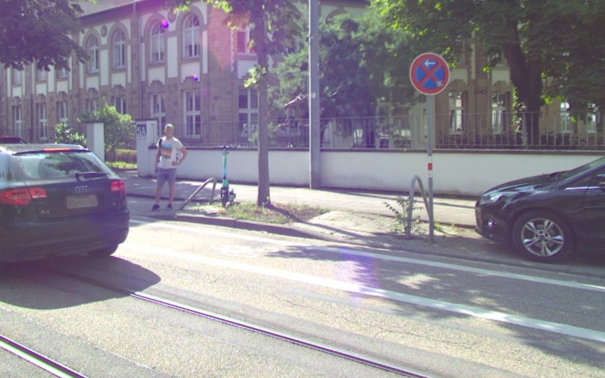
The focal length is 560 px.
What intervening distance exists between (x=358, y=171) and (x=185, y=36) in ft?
49.8

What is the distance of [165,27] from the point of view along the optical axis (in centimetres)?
2615

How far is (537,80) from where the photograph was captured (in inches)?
856

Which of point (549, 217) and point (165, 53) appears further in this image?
point (165, 53)

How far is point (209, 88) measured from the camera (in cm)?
2464

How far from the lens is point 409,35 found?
19.9 meters

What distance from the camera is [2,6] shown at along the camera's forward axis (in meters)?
18.8

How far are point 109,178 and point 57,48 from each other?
13946mm

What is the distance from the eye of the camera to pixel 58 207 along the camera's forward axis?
17.4ft

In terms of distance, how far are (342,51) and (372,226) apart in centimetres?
1159

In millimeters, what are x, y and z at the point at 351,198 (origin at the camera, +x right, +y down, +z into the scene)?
(1069, 192, 12958)

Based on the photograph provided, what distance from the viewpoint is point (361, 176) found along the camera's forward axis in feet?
45.6

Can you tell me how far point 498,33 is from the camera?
18942 mm

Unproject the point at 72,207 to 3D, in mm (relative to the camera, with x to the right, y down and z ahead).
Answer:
(-2286, 197, 5406)

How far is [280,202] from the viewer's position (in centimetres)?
1238

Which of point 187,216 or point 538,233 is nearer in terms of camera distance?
point 538,233

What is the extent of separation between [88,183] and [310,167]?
9.36 m

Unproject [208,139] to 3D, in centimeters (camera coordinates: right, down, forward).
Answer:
(-420, -215, 2478)

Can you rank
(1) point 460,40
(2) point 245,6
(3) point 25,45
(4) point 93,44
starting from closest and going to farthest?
(2) point 245,6 < (3) point 25,45 < (1) point 460,40 < (4) point 93,44

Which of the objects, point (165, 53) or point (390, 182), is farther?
point (165, 53)

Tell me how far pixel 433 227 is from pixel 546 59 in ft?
48.4

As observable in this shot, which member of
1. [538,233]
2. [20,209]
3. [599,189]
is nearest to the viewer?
[20,209]

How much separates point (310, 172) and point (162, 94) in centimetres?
1456
